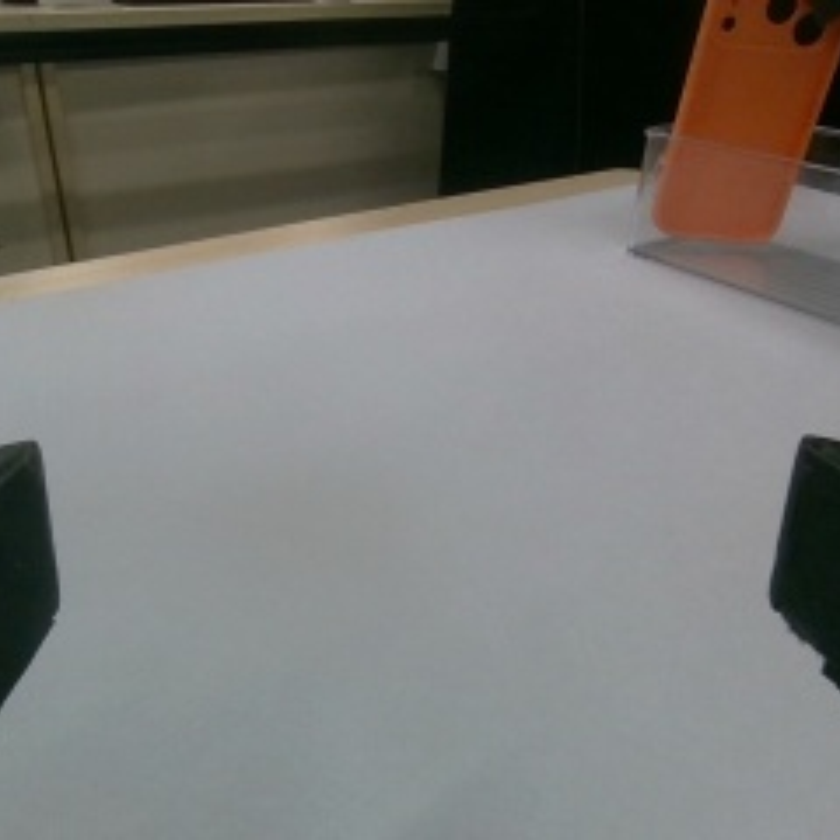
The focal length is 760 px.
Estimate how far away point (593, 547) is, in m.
0.239
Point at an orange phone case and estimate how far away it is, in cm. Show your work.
Location: (764, 57)
Edges: (684, 101), (808, 139)
Span in pixels = sqrt((808 - 684)^2 + (139 - 101)^2) = 130 px
True span ≈ 7.2 cm
Depth = focal length * true span / span in pixels = 760 * 7.2 / 130 = 42.1 cm
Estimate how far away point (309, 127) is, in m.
1.690
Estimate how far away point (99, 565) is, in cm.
23.0
